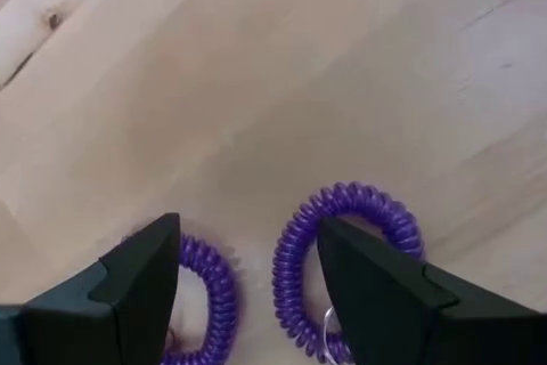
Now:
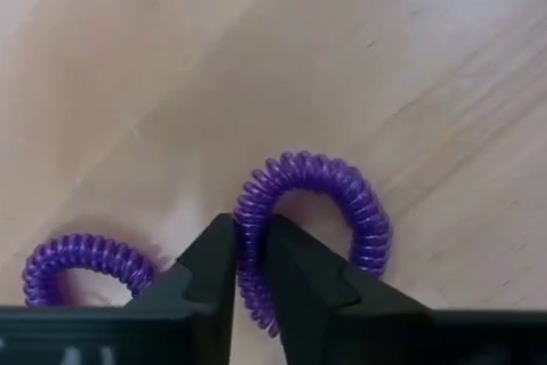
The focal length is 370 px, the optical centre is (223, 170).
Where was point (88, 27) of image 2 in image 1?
[202, 48]
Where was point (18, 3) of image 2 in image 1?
[144, 21]
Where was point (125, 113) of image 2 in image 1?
[224, 126]
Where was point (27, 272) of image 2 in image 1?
hidden
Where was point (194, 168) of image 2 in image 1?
[279, 182]
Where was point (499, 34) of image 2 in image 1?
out of view
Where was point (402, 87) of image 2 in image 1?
[486, 130]
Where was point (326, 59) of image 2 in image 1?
[416, 98]
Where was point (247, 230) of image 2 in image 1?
moved
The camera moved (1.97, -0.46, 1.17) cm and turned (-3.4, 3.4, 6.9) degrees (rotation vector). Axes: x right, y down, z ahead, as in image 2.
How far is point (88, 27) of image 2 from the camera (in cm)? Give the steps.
Match in image 1: (202, 48)
Lens distortion: small
With the camera's turn undone = (202, 48) rotated by (3.4, -3.4, -6.9) degrees = (163, 27)
Disparity in x = 163 - 88 = 75 px
Pixels from centre = 163 - 223 = -60 px
Depth = (focal length · move right - pixels from centre · move ahead) / disparity = (370 · 1.97 - (-60) · 1.17) / 75 = (728.9 - (-70.2)) / 75 = 799.1 / 75 = 10.7 cm
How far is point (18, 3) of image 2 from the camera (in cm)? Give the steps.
Match in image 1: (144, 21)
Lens distortion: small
With the camera's turn undone = (144, 21) rotated by (3.4, -3.4, -6.9) degrees = (99, 5)
Disparity in x = 99 - 18 = 81 px
Pixels from centre = 99 - 223 = -124 px
Depth = (focal length · move right - pixels from centre · move ahead) / disparity = (370 · 1.97 - (-124) · 1.17) / 81 = (728.9 - (-145.08)) / 81 = 873.98 / 81 = 10.8 cm
